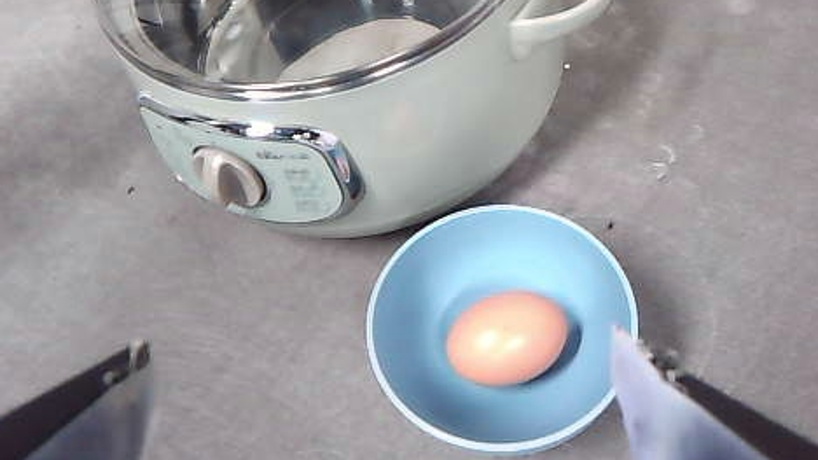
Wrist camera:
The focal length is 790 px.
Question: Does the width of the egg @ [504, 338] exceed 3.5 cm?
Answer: Yes.

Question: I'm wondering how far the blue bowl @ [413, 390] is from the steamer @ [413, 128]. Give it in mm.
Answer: Around 121 mm.

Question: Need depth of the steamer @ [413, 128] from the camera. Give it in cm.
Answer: 36.5 cm from the camera.

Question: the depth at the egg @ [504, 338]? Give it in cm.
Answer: Roughly 36.5 cm from the viewpoint.

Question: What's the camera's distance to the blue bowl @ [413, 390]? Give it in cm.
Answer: The blue bowl @ [413, 390] sits about 36.3 cm away.

